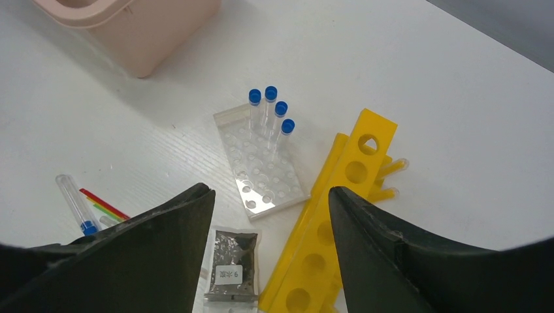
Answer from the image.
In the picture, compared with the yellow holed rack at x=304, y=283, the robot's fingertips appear higher.
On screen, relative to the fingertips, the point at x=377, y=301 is lower.
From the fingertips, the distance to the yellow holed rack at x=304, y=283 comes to 5.3 inches.
